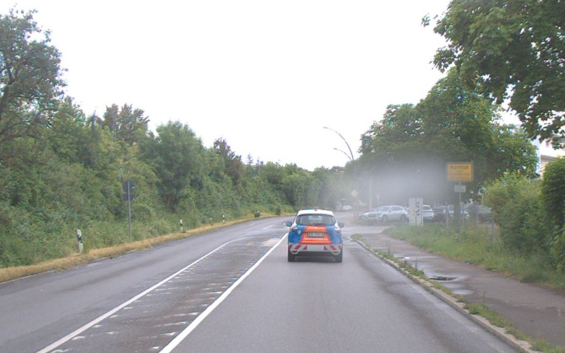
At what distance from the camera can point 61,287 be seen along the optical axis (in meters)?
18.8

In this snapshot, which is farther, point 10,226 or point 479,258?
point 10,226

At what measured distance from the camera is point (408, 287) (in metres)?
16.6

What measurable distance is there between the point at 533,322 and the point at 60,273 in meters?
16.4

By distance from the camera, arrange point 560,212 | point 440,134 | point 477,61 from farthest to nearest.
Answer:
point 440,134, point 560,212, point 477,61

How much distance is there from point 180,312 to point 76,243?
23.8 metres

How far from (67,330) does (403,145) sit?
4431 centimetres

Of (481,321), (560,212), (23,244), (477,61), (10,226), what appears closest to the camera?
(481,321)

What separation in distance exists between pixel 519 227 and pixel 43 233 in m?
17.3

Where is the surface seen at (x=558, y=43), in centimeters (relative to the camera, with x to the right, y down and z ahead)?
(532, -246, 1571)

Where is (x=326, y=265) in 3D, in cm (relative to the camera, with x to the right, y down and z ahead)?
(131, 250, 2415)

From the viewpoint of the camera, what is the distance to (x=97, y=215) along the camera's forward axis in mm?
45997

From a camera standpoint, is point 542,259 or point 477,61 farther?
point 542,259

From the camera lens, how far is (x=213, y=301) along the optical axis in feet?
46.8

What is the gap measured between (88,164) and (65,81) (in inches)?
865

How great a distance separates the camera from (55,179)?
134 ft

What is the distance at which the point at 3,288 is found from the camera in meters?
19.2

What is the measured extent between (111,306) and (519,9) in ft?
27.1

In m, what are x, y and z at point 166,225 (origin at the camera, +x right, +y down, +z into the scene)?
(-8.15, 3.32, 58.67)

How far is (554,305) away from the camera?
1258 cm

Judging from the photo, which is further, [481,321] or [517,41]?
[517,41]

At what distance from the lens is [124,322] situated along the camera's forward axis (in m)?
11.7

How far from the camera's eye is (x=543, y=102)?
13.4 meters
